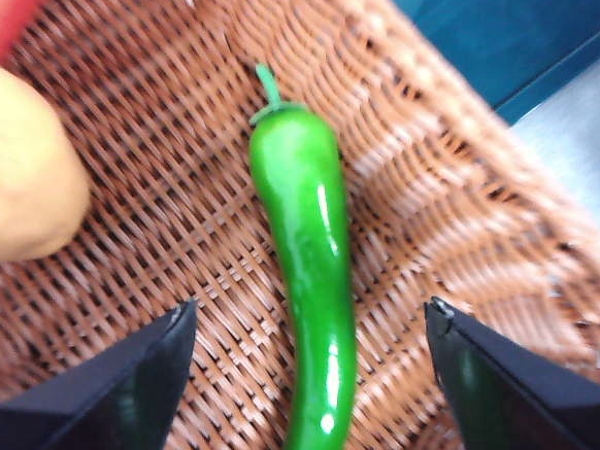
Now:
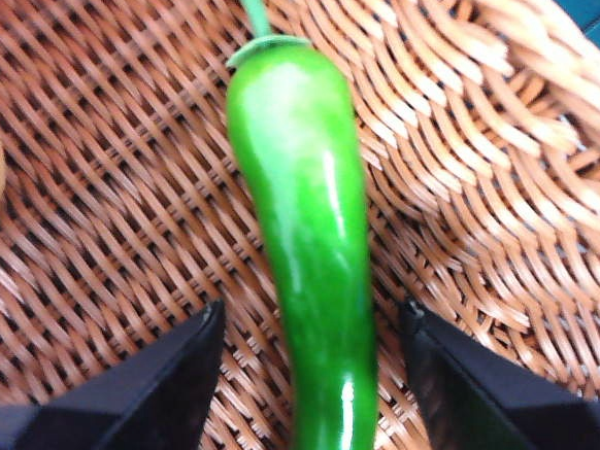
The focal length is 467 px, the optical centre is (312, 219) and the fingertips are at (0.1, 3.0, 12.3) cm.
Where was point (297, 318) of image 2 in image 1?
[299, 297]
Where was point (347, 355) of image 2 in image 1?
[333, 322]
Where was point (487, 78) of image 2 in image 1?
[426, 136]
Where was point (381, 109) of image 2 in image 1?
[359, 154]
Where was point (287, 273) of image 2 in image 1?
[290, 265]
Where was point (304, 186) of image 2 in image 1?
[303, 205]
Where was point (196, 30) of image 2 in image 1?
[226, 96]
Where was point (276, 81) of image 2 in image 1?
[285, 134]
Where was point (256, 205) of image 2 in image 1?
[268, 219]
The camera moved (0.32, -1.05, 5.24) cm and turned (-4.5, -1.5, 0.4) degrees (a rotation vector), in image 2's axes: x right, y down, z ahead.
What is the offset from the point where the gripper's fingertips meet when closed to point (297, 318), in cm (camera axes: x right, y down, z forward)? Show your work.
Same point in image 1: (299, 297)
Lens distortion: small
Without the rotation = (299, 297) rotated by (4.5, 1.5, -0.4) degrees = (312, 260)
Parallax in y = 260 - 318 = -58 px
Pixels from centre = 260 - 219 = 41 px
Depth = (focal length * move down - pixels from centre * move ahead) / parallax = (467 * (-1.05) - 41 * 5.24) / (-58) = (-490.35 - 214.84) / (-58) = -705.19 / (-58) = 12.2 cm
Right of the camera = (x - centre x) * depth / focal length = (297 - 312) * 12.2 / 467 = -0.4 cm
Down from the camera = (y - centre y) * depth / focal length = (318 - 219) * 12.2 / 467 = 2.6 cm
From the fingertips = (right, down, depth) - fingertips = (-0.4, 2.6, 12.2) - (0.1, 3.0, 12.3) = (-0.5, -0.4, -0.1) cm
Would the fingertips close on that exact spot? yes
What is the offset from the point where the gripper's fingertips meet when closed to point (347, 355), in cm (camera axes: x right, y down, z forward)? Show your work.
Same point in image 1: (333, 322)
Lens distortion: small
Without the rotation = (333, 322) rotated by (4.5, 1.5, -0.4) degrees = (345, 284)
Parallax in y = 284 - 355 = -71 px
Pixels from centre = 284 - 219 = 65 px
Depth = (focal length * move down - pixels from centre * move ahead) / parallax = (467 * (-1.05) - 65 * 5.24) / (-71) = (-490.35 - 340.6) / (-71) = -830.95 / (-71) = 11.7 cm
Right of the camera = (x - centre x) * depth / focal length = (347 - 312) * 11.7 / 467 = 0.9 cm
Down from the camera = (y - centre y) * depth / focal length = (355 - 219) * 11.7 / 467 = 3.4 cm
From the fingertips = (right, down, depth) - fingertips = (0.9, 3.4, 11.7) - (0.1, 3.0, 12.3) = (0.8, 0.4, -0.6) cm
Would the fingertips close on that exact spot? yes
